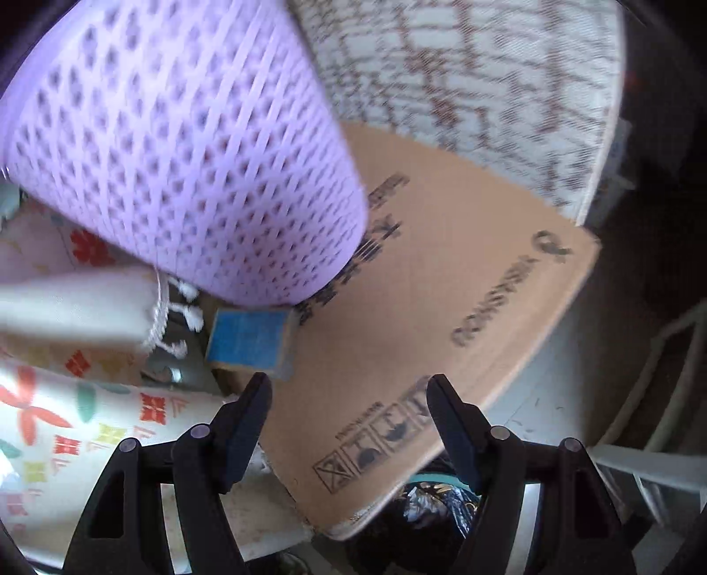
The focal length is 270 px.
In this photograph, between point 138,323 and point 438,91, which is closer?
point 138,323

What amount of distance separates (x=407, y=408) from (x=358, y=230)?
0.147m

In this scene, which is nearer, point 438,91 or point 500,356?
point 500,356

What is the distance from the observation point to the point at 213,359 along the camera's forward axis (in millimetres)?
218

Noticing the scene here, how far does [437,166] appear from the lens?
0.766 ft

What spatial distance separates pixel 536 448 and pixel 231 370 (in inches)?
8.78

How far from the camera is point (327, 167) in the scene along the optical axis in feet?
0.535

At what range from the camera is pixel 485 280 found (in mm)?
178

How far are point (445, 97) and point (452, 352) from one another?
26.9 centimetres

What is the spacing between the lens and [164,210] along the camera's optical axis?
0.109m

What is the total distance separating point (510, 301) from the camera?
16.6cm

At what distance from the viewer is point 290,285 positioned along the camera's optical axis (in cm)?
20.7

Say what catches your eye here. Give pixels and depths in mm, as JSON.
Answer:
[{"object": "small blue box", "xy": [249, 338], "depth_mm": 216}, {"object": "brown cardboard sheet", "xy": [442, 288], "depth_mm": 189}]

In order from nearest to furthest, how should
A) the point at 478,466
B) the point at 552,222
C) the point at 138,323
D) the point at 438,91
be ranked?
the point at 478,466 < the point at 138,323 < the point at 552,222 < the point at 438,91

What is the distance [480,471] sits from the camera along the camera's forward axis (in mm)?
64

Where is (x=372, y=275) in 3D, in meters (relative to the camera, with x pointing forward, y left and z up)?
(0.215, -0.018, 0.024)

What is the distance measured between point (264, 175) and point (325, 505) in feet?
0.721

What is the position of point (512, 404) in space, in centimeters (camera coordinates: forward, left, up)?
(55.3, -40.5, -24.4)
